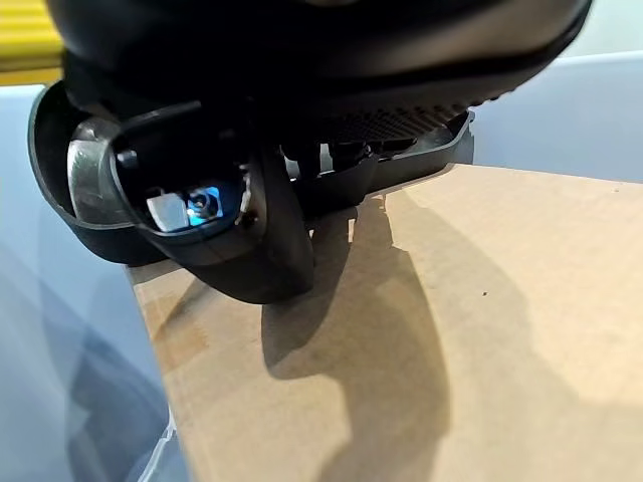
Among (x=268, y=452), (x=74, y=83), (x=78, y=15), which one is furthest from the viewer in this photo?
(x=268, y=452)

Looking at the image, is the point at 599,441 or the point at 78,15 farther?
the point at 599,441

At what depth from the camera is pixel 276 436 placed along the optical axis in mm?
92

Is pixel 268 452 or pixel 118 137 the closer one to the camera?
pixel 118 137

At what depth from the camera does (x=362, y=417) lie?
0.303ft

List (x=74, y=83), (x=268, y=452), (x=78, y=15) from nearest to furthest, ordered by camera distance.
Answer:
(x=78, y=15) < (x=74, y=83) < (x=268, y=452)

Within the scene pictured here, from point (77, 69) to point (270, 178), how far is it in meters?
0.044

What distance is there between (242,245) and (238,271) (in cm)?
1.8

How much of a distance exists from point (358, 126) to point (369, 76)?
2.4 cm

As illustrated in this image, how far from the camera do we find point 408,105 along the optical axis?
0.244 ft

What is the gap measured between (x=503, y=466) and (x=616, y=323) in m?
0.067

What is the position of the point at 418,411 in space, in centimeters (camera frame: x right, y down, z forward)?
(2.9, 4.8, 9.0)

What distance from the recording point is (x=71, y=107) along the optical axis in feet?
0.551

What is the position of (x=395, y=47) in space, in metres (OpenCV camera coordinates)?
(0.015, -0.040, 0.060)

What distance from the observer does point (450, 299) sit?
0.112m

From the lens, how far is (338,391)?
0.329 feet

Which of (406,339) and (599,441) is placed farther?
(406,339)

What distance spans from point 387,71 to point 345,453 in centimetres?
9.6

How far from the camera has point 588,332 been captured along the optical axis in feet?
0.315

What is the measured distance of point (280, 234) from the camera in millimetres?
73

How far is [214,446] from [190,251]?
0.216 feet

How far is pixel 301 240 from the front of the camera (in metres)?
0.095

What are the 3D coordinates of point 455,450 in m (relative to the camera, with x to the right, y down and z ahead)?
(0.035, 0.052, 0.079)
